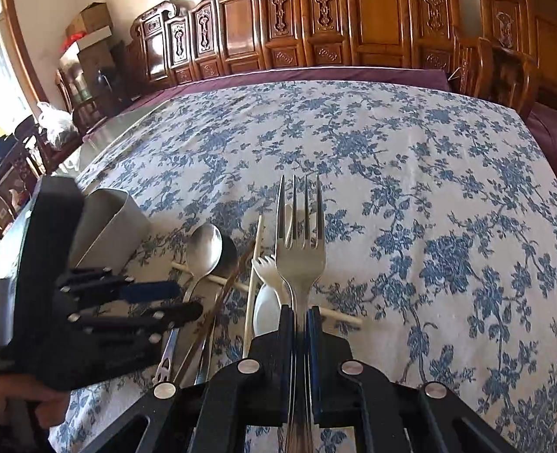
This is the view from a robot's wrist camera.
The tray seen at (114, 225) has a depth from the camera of 10 inches.
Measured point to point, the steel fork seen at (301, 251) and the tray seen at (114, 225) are 9 inches apart.
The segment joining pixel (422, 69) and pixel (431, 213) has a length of 40 inches.
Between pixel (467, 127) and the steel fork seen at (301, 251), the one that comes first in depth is the steel fork seen at (301, 251).
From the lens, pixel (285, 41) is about 43 inches away.
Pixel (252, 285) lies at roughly 9 inches from the camera.
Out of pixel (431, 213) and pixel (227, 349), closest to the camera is pixel (227, 349).
